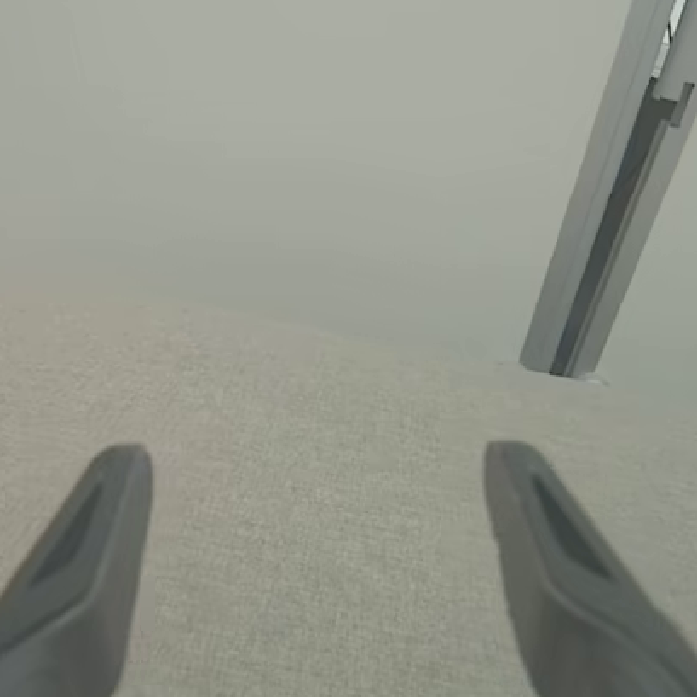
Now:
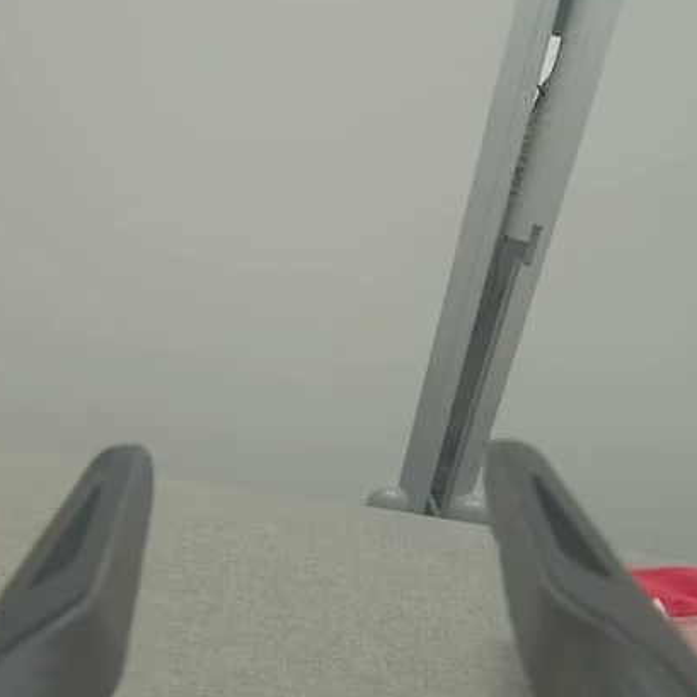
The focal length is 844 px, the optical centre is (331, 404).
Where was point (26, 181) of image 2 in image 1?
[156, 34]
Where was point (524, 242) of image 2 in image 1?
[673, 101]
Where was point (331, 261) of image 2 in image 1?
[465, 120]
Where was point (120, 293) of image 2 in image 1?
[246, 153]
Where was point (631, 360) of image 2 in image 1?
out of view
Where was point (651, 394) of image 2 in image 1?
out of view
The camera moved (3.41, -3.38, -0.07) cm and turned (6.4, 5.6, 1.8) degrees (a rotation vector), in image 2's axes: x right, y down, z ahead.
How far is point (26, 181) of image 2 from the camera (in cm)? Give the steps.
Same point in image 1: (156, 34)
Lens distortion: small
Corrected for the turn = (156, 34) rotated by (-6.4, -5.6, -1.8) degrees = (67, 141)
Parallax in x = 67 - 26 = 41 px
Pixels from centre = 67 - 331 = -264 px
Depth = (focal length * move right - pixels from centre * move ahead) / parallax = (844 * 3.41 - (-264) * (-0.07)) / 41 = (2878.04 - 18.48) / 41 = 2859.56 / 41 = 69.7 cm
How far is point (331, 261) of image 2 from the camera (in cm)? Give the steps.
Same point in image 1: (465, 120)
Lens distortion: small
Corrected for the turn = (465, 120) rotated by (-6.4, -5.6, -1.8) degrees = (371, 221)
Parallax in x = 371 - 331 = 40 px
Pixels from centre = 371 - 331 = 40 px
Depth = (focal length * move right - pixels from centre * move ahead) / parallax = (844 * 3.41 - 40 * (-0.07)) / 40 = (2878.04 - (-2.8)) / 40 = 2880.84 / 40 = 72.0 cm
